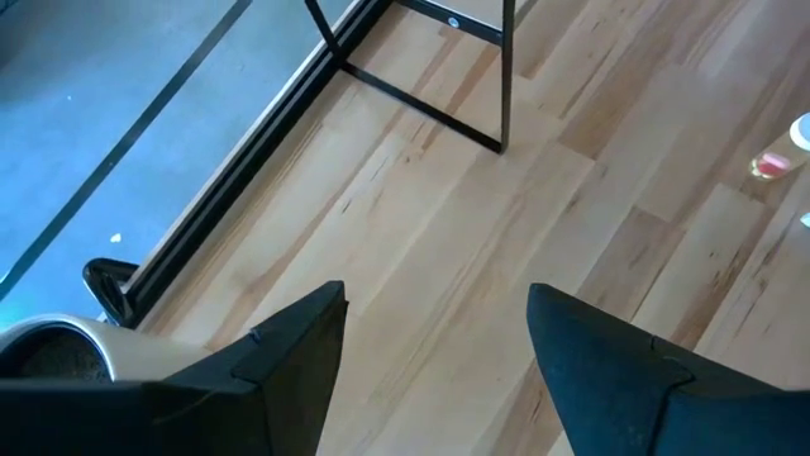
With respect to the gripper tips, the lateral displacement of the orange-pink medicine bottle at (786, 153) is 255 mm right.
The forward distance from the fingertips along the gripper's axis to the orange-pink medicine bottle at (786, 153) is 190 mm.
